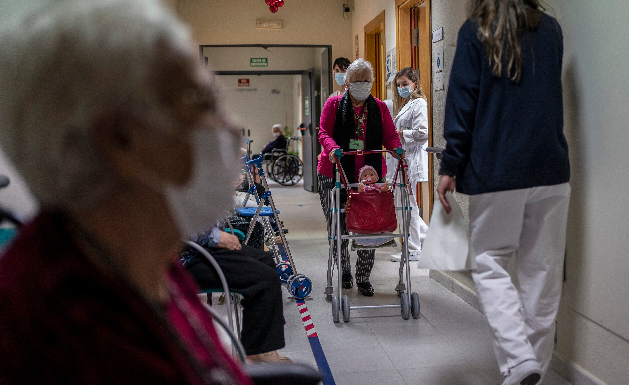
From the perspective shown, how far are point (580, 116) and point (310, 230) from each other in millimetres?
4041

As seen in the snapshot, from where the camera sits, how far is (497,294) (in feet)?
5.97

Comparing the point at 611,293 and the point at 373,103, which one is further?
the point at 373,103

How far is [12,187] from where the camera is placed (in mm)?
1776

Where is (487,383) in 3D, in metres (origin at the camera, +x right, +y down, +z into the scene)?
(0.72, 0.80, 2.16)

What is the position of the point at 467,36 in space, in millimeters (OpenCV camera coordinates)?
(550, -559, 1852)

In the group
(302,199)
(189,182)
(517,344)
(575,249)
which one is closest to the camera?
(189,182)

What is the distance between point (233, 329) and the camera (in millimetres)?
2027

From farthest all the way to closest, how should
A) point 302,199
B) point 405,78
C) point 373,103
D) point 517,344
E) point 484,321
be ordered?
point 302,199, point 405,78, point 373,103, point 484,321, point 517,344

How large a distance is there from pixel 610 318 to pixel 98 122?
6.30ft

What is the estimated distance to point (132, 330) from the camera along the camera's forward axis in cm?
51

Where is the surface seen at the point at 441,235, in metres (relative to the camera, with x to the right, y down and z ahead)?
(0.47, 0.16, 1.93)

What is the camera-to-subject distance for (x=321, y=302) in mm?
3340

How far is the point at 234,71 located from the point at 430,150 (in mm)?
8466

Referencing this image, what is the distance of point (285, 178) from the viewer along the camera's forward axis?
37.4 ft

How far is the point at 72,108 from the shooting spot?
51 cm

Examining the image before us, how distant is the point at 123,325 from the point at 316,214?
653cm

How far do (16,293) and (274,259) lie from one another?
3783mm

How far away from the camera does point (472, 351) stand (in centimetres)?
249

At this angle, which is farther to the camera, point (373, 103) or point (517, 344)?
point (373, 103)

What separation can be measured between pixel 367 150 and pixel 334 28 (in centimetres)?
538

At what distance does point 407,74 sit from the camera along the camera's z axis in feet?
14.1

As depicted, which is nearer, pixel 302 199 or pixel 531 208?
pixel 531 208
